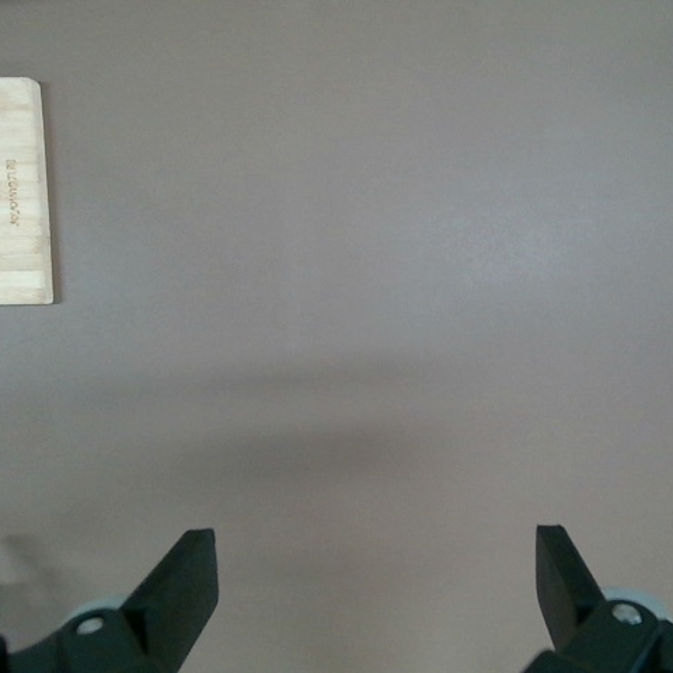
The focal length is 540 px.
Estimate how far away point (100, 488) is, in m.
0.61
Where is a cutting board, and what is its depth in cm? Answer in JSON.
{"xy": [6, 234], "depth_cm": 58.0}
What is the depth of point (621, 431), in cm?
59.8
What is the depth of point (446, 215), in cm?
58.4
